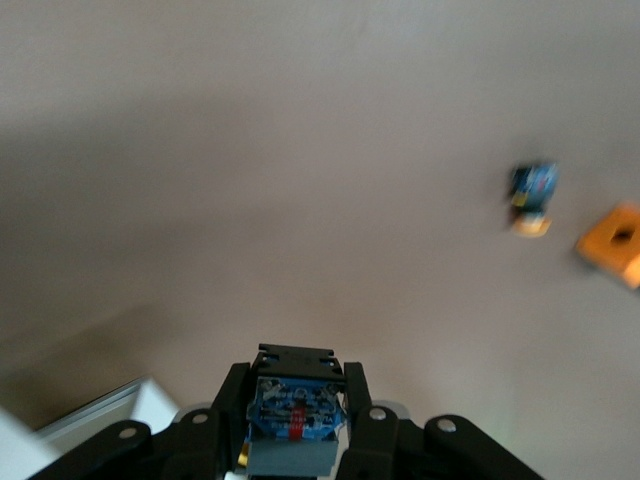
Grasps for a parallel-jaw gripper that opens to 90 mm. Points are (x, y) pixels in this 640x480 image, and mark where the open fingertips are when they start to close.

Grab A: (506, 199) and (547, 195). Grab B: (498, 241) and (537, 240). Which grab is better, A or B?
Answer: A

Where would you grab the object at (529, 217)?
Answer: [[502, 180], [556, 158]]

